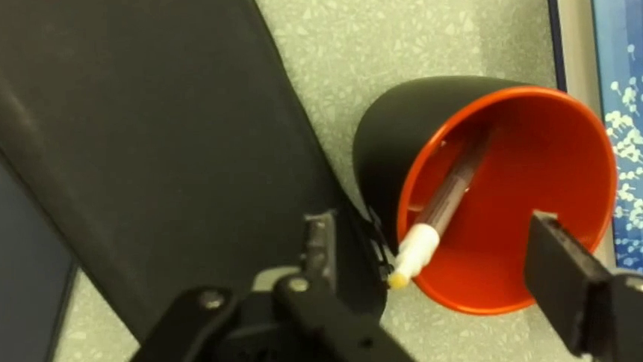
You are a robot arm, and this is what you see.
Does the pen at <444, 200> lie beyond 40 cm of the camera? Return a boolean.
false
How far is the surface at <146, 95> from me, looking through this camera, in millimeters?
179
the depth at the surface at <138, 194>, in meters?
0.185
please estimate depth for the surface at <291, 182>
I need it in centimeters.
20.6
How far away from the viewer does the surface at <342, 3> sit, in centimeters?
24.3
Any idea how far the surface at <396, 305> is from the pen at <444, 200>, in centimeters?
11.9
